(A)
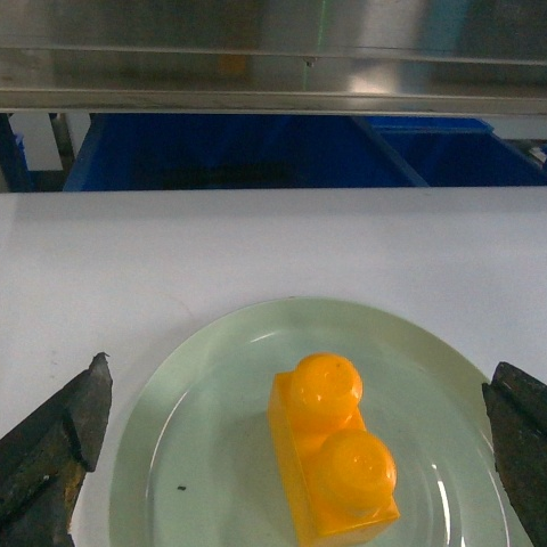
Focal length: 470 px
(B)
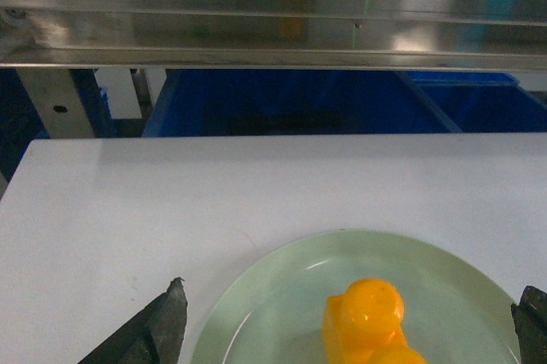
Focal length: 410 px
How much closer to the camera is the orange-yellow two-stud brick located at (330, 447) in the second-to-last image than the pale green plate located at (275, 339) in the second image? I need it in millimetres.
55 millimetres.

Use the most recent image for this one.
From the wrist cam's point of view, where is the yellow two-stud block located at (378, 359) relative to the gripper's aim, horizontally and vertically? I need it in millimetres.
15 millimetres right, 55 millimetres down.

